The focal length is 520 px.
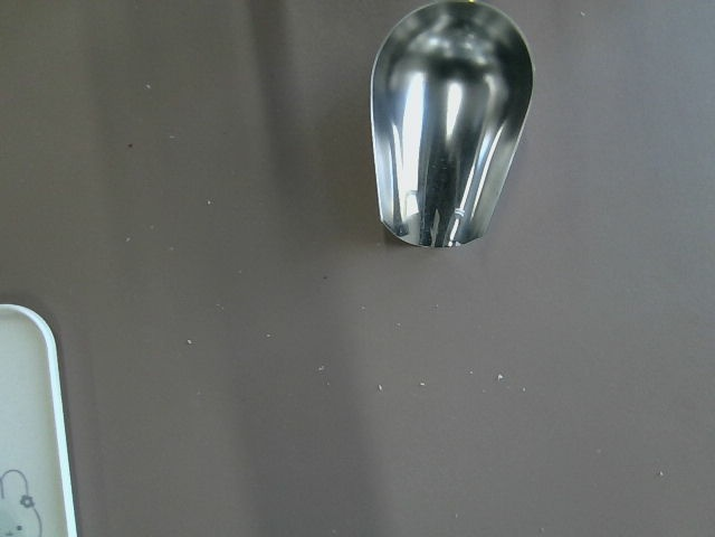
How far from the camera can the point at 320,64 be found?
355 millimetres

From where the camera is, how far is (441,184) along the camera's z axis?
32.9 centimetres

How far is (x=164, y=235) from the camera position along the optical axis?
36.6cm

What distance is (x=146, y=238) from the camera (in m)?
0.367

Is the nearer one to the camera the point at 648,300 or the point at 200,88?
the point at 648,300

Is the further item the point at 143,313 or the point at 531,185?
the point at 143,313

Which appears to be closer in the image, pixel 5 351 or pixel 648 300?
pixel 648 300

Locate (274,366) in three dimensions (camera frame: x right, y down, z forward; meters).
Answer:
(-0.059, 0.069, 0.360)

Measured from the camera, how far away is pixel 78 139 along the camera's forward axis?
0.370m

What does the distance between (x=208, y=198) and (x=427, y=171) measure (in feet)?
0.504

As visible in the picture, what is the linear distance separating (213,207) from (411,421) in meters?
0.201

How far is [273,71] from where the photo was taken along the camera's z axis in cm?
35.7

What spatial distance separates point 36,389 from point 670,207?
17.96 inches

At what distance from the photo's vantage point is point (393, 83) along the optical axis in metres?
0.316

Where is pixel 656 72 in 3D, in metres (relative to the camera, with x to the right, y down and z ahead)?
(0.194, -0.127, 0.335)

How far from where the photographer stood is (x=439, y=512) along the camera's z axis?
35.2 cm

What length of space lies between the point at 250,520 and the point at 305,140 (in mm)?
269

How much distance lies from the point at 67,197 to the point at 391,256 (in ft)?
0.777

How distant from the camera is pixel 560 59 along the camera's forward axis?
340mm

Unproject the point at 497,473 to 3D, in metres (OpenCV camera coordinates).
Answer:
(0.093, 0.139, 0.348)

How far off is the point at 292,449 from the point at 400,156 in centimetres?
21.2
